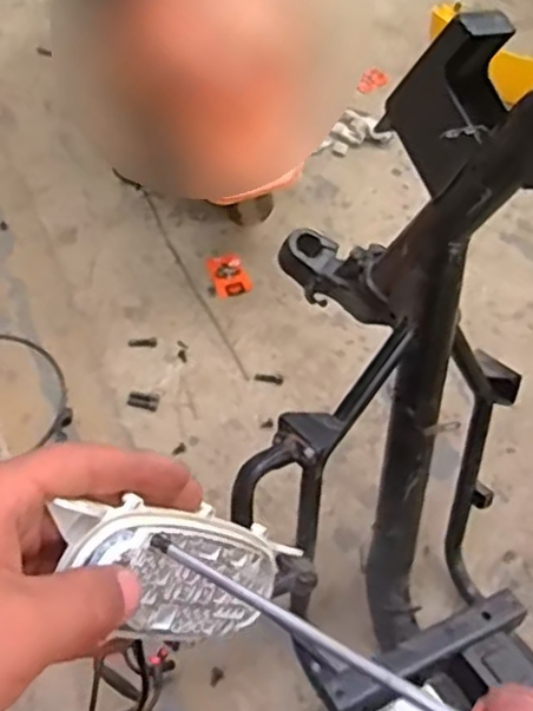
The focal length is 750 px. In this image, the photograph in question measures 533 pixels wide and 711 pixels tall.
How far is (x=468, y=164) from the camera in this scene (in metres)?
0.532

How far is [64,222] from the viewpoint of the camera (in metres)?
1.108

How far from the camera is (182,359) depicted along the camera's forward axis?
98.7 centimetres

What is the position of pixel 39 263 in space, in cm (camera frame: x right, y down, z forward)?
(-32.7, -13.3, 105.7)

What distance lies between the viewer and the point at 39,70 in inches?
51.92

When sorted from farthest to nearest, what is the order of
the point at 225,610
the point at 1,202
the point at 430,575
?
the point at 1,202 → the point at 430,575 → the point at 225,610

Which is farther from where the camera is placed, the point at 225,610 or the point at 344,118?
the point at 344,118

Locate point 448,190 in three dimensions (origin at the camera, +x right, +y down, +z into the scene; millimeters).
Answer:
(132, -121, 555)

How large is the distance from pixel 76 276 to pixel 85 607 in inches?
33.95

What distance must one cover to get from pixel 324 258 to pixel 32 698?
1.665ft

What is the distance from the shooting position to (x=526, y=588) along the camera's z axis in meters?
0.874

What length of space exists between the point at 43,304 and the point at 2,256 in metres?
0.110

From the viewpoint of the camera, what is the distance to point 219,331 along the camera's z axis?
102.2cm

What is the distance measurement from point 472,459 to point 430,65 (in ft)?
1.309

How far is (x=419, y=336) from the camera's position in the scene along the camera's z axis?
24.81 inches

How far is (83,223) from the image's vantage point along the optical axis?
1110mm

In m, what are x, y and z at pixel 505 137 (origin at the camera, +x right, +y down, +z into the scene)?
(0.157, -0.145, 0.504)

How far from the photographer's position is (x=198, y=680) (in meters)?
0.762

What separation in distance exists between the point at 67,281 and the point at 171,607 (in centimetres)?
80.4

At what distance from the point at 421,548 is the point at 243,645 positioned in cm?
23.1

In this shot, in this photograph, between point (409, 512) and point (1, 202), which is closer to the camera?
point (409, 512)

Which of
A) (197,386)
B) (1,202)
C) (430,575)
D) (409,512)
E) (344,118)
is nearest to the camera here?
(409,512)

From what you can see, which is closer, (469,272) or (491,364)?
(491,364)
